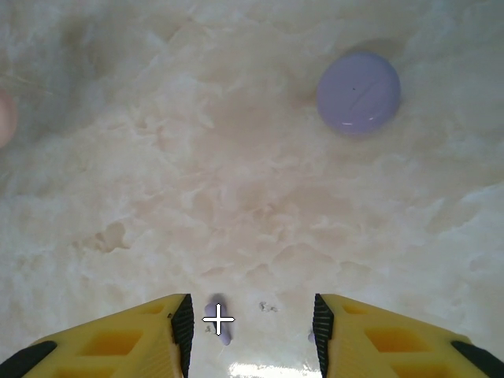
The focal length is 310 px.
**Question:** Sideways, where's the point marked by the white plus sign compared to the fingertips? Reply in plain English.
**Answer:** Approximately 2.5 cm left.

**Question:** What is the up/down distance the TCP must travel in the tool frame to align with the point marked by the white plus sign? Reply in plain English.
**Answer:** Approximately 11.3 cm down.

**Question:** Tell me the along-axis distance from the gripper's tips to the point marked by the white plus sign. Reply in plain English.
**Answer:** Roughly 9.8 cm.

